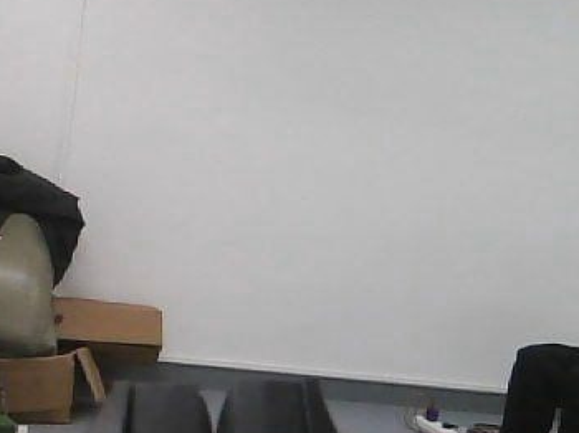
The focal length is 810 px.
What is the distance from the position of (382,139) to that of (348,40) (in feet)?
1.528

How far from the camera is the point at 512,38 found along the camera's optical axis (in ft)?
12.581

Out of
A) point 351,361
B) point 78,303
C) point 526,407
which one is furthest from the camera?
point 351,361

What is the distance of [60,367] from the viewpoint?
289.2cm

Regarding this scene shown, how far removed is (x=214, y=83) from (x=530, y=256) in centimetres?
169.7

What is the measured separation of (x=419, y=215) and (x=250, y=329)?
0.932 metres

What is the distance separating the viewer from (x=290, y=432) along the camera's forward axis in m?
0.092

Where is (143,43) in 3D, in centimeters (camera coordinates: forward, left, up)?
(343.1, 61.9, 73.2)

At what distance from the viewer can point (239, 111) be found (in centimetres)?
355.8

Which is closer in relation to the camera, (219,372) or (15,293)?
(15,293)

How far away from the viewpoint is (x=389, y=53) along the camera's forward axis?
370.0 cm

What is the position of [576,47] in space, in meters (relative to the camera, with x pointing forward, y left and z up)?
(3.914, -1.303, 0.775)

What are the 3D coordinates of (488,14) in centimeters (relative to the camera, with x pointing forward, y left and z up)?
(379.6, -88.6, 90.8)

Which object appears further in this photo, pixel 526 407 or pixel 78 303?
pixel 78 303

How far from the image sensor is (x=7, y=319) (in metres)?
2.807

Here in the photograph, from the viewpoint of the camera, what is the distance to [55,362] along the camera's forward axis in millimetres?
2876

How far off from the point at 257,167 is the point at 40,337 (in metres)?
1.241

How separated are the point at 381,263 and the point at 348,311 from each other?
0.267 metres

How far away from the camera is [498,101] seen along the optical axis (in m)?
3.848

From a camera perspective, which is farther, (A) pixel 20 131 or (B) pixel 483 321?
(B) pixel 483 321

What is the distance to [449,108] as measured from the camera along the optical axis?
3.792 metres

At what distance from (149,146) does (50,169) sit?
1.415ft

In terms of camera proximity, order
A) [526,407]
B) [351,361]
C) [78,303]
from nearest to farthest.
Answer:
1. [526,407]
2. [78,303]
3. [351,361]
